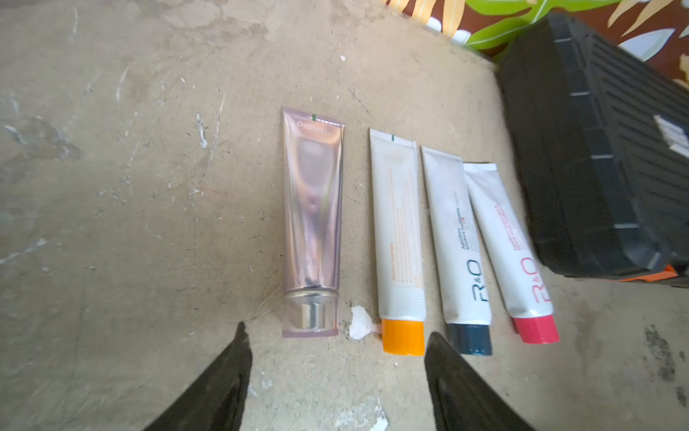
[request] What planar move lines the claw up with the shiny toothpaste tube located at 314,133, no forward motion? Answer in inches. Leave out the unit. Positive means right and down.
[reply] [-0.9, -2.1]
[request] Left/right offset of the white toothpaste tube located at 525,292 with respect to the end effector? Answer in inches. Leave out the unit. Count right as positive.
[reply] +6.1
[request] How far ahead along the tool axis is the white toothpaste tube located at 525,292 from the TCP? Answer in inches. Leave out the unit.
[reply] 3.6
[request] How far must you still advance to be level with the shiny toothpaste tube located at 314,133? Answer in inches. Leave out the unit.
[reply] 5.5
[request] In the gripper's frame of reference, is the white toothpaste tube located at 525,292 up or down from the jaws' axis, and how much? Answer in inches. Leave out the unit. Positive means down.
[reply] +2.4
